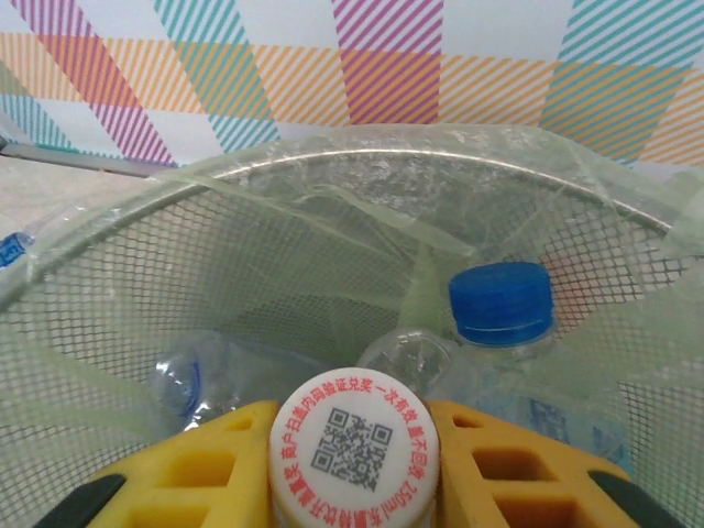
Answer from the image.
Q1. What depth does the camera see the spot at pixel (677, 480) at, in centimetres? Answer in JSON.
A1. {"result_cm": 13.5}

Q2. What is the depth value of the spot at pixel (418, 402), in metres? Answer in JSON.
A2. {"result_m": 0.074}

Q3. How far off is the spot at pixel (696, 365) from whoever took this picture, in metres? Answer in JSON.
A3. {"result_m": 0.113}

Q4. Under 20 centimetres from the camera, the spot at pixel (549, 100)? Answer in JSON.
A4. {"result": false}

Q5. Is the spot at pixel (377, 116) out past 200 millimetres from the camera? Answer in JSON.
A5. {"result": true}

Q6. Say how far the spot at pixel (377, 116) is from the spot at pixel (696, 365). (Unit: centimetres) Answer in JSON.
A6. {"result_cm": 35.6}

